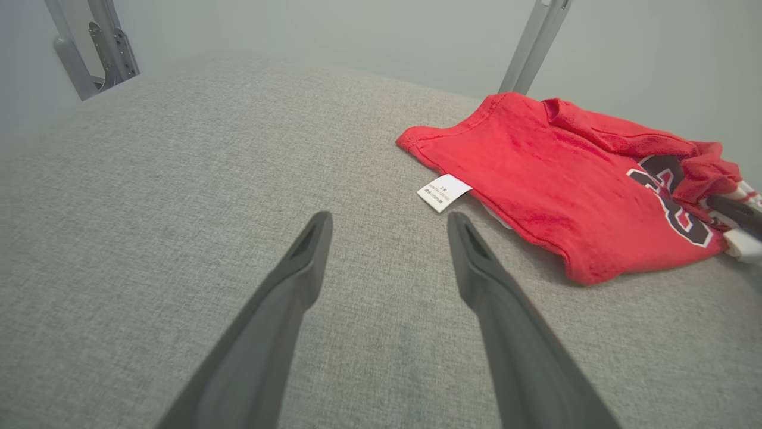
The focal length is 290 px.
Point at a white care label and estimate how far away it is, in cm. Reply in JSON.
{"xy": [440, 192], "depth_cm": 20.7}
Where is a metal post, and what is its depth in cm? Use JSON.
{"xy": [543, 18], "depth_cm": 56.8}
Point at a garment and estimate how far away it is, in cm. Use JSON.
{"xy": [596, 182], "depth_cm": 21.4}
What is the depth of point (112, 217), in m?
0.166
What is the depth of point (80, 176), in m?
0.184
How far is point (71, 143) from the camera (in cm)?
20.7
